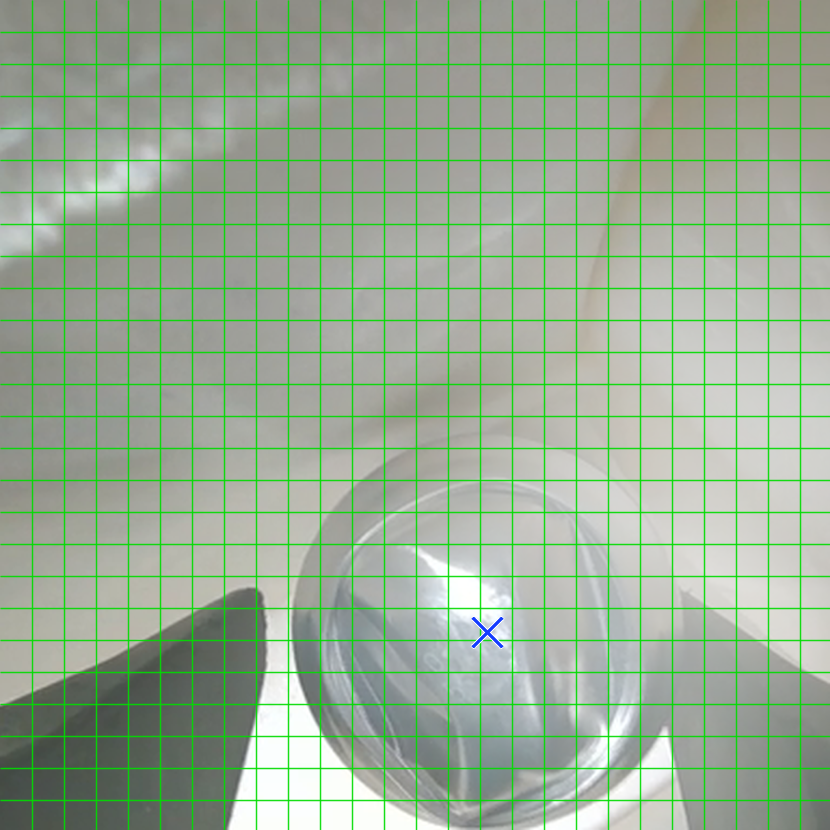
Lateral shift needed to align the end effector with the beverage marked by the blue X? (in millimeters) 5 to the right
